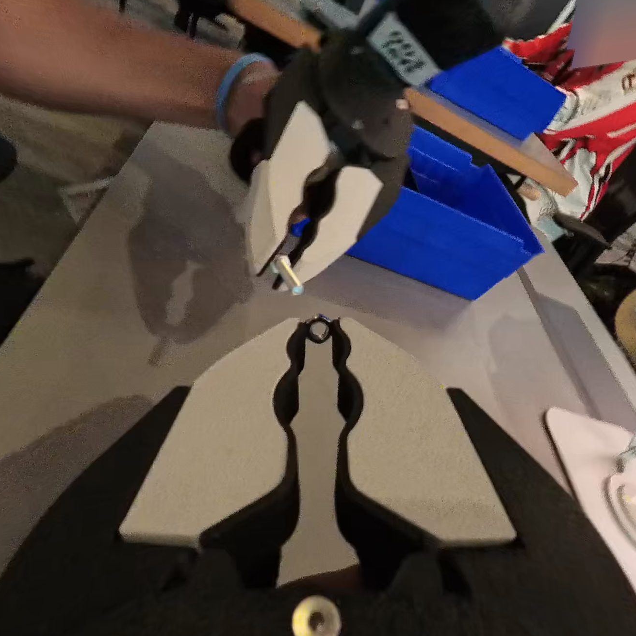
* **distance from camera to pixel column 126, row 464:** 73 millimeters
* **depth at pixel column 199, row 513:** 63 millimeters
* **range to pixel column 472, row 513:** 64 millimeters
* **pixel column 463, row 45 depth value:** 200 millimeters
* **farther object (pixel column 259, row 204 | pixel column 229, row 368):** pixel column 259, row 204
